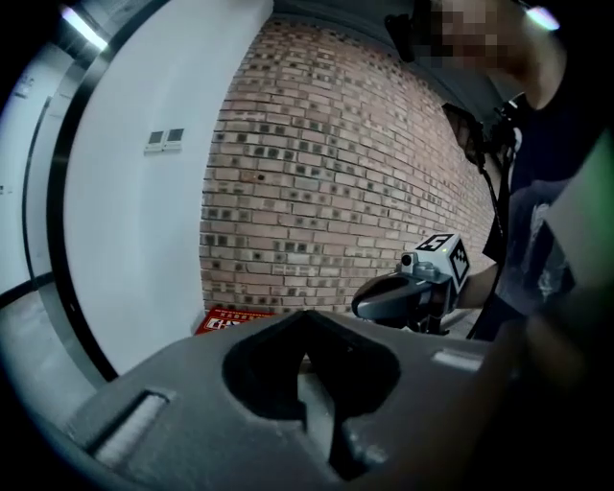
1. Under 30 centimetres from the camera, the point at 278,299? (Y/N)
N
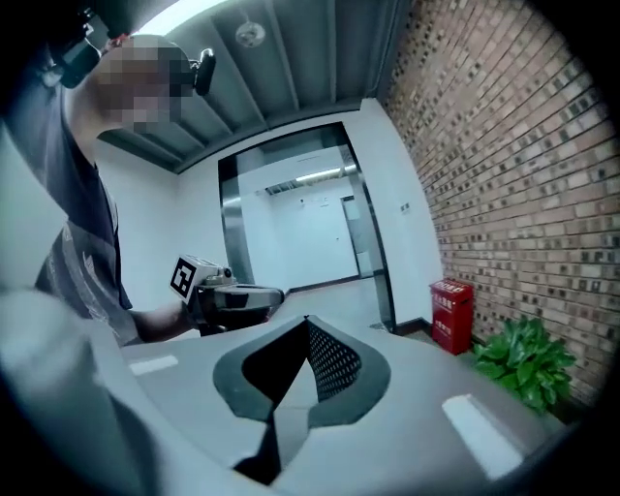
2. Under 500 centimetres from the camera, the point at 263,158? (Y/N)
Y
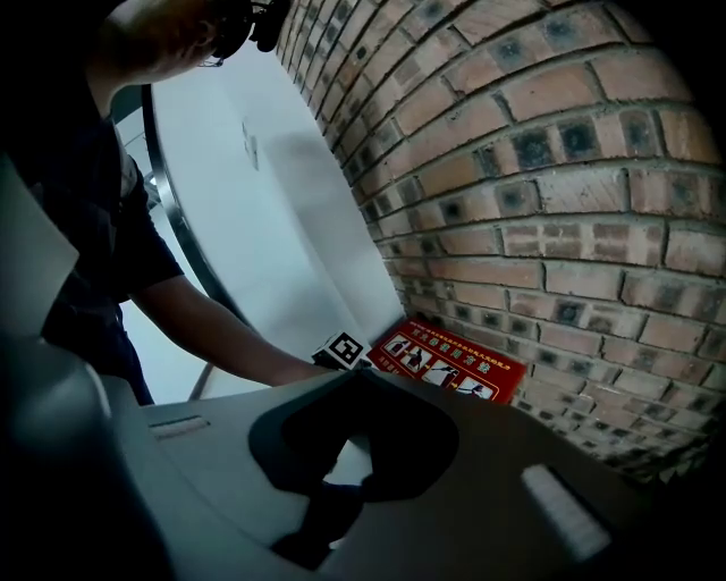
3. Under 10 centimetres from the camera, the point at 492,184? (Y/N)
N
